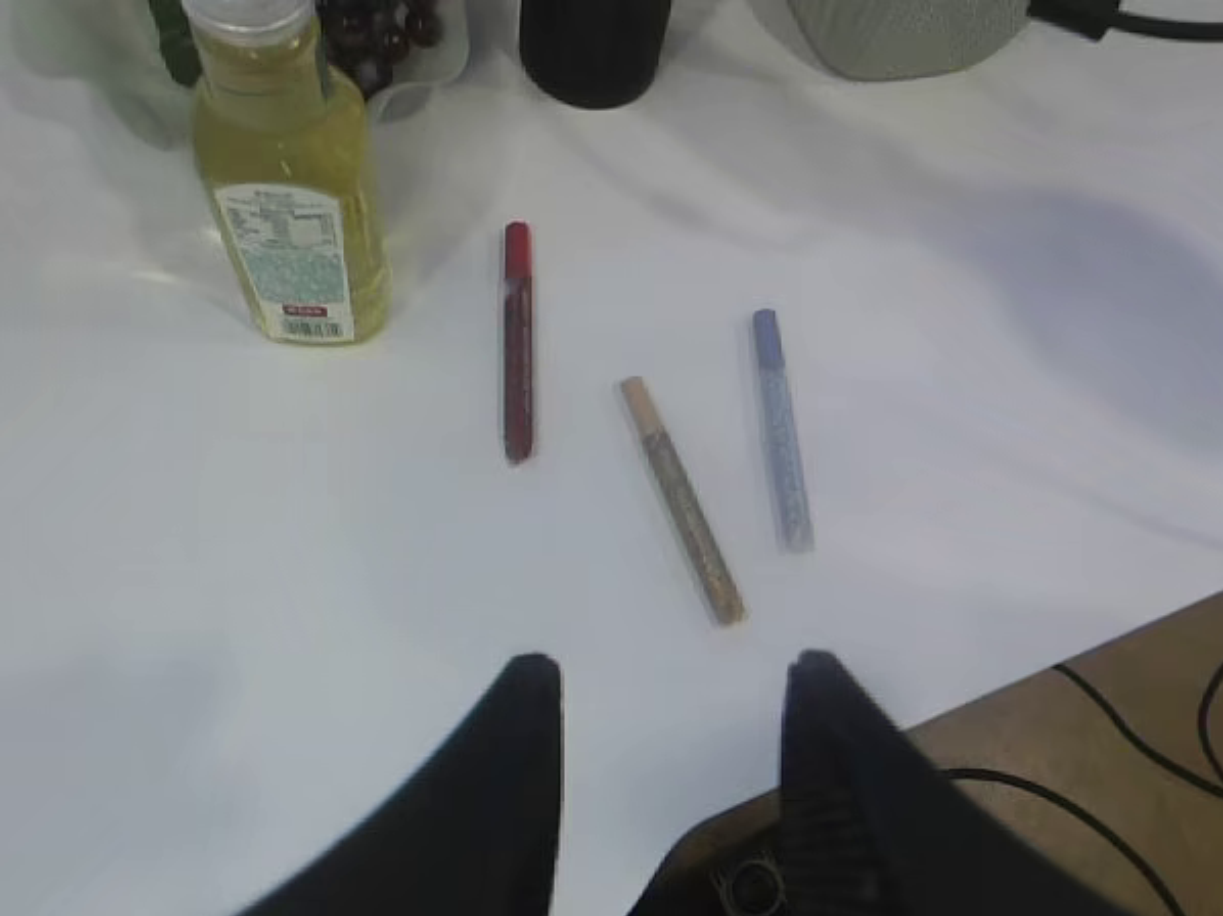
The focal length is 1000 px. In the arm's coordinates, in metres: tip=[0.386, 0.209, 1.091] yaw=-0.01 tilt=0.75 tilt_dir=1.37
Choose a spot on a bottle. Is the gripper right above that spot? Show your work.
Bottle: at (289, 185)
Spot straight below the gripper: (521, 803)
Offset right in the image: about -0.103 m
Offset up in the image: about 0.209 m
Image right, in the arm's axes = (cos(yaw), sin(yaw)) = (cos(-0.01), sin(-0.01)) = (1.000, -0.010)
Image up, in the arm's axes = (-sin(yaw), cos(yaw)) = (0.010, 1.000)
Move = offset right * image right + offset up * image up = -0.103 * (1.000, -0.010) + 0.209 * (0.010, 1.000) = (-0.101, 0.210) m
Target = tip + move = (0.386, 0.209) + (-0.101, 0.210) = (0.285, 0.419) m
Distance to move = sqrt((-0.101)^2 + 0.210^2) = 0.233 m
Lined up (within 0.02 m)? 0.233 >= 0.02, so no
